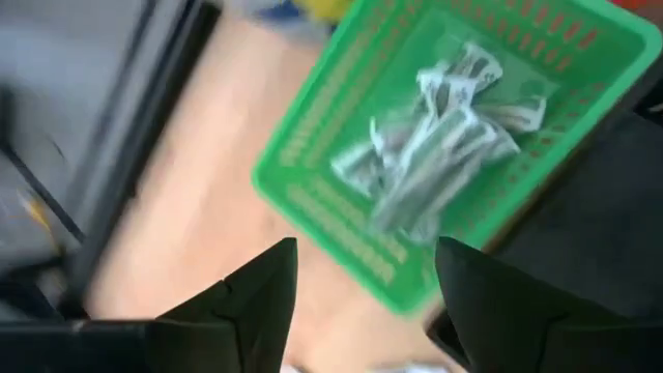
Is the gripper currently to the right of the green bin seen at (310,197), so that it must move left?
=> yes
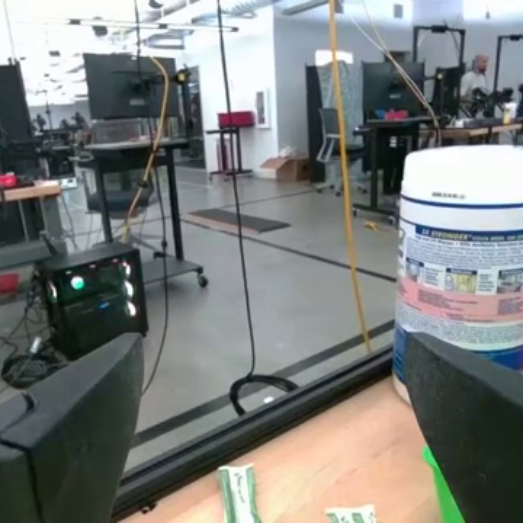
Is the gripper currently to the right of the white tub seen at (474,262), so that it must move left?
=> no
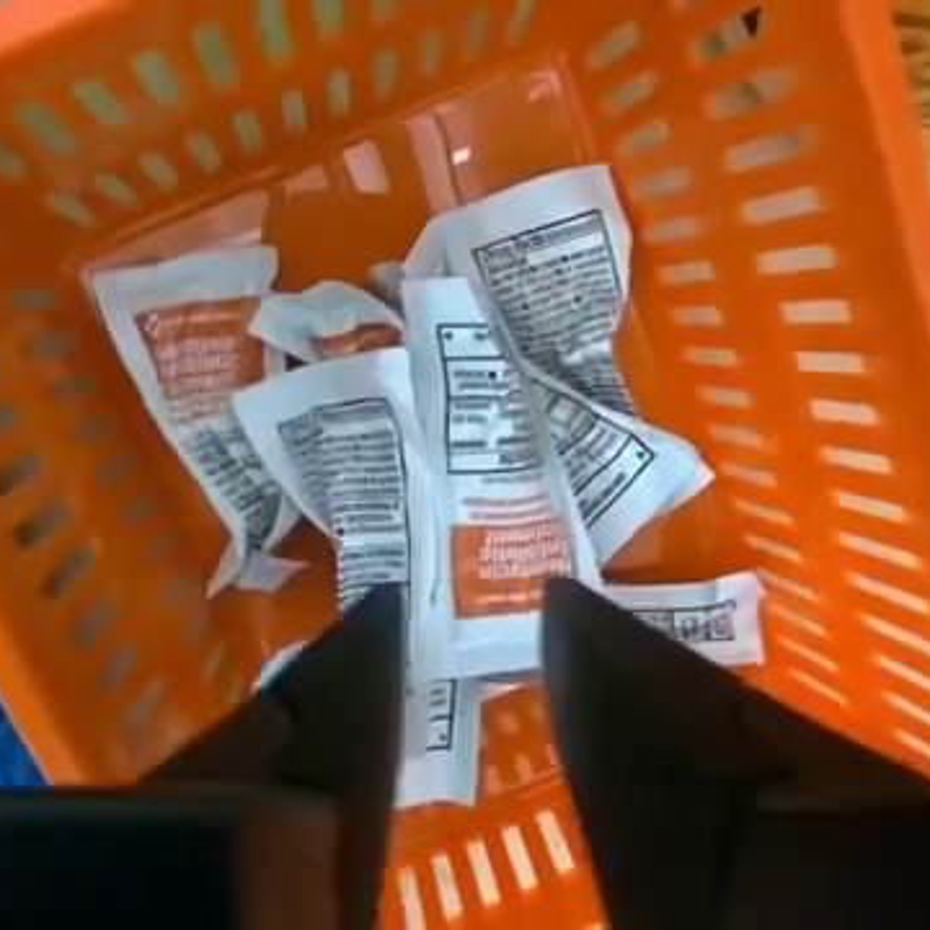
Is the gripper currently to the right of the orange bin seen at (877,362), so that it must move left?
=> no
